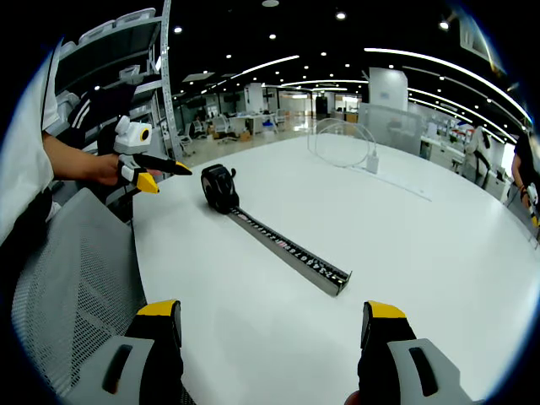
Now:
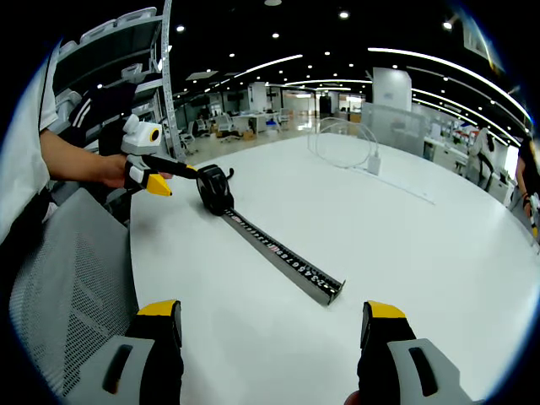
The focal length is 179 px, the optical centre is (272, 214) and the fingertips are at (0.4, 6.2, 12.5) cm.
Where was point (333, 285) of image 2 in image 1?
[340, 276]
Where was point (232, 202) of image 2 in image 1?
[237, 200]
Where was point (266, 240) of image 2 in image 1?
[273, 236]
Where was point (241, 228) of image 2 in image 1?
[248, 225]
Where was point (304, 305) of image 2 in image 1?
[308, 301]
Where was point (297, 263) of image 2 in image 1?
[305, 257]
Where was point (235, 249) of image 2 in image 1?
[243, 245]
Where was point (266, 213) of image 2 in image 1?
[270, 210]
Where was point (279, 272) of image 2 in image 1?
[288, 266]
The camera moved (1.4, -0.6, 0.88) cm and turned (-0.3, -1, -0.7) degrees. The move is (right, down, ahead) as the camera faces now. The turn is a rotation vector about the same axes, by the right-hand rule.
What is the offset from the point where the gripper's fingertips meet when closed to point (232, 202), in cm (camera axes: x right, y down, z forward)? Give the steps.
Match in image 1: (237, 200)
Lens distortion: small
With the camera's turn undone = (237, 200) rotated by (0.3, 1, 0.7) degrees = (240, 199)
Parallax in x = 240 − 232 = 8 px, too small to triangulate
Depth by eye ≈ 33.0 cm
Right of the camera ≈ -7.5 cm
Down from the camera ≈ -2.3 cm
From the fingertips = (right, down, depth) − fingertips = (-7.5, -2.3, 33.0) − (0.4, 6.2, 12.5) = (-7.9, -8.5, 20.5) cm
Between the fingers? no
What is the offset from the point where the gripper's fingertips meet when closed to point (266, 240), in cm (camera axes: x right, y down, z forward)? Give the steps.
Match in image 1: (273, 236)
Lens distortion: small
With the camera's turn undone = (273, 236) rotated by (0.3, 1, 0.7) degrees = (276, 235)
Parallax in x = 276 − 266 = 10 px
Pixels from centre = 276 − 272 = 4 px
Depth = (focal length × move right − pixels from centre × move ahead) / parallax = (179 × 1.4 − 4 × 0.88) / 10 = (250.6 − 3.52) / 10 = 247.08 / 10 = 24.7 cm
Right of the camera = (x − centre x) × depth / focal length = (266 − 272) × 24.7 / 179 = -0.8 cm
Down from the camera = (y − centre y) × depth / focal length = (240 − 214) × 24.7 / 179 = 3.6 cm
From the fingertips = (right, down, depth) − fingertips = (-0.8, 3.6, 24.7) − (0.4, 6.2, 12.5) = (-1.2, -2.6, 12.2) cm
Between the fingers? no
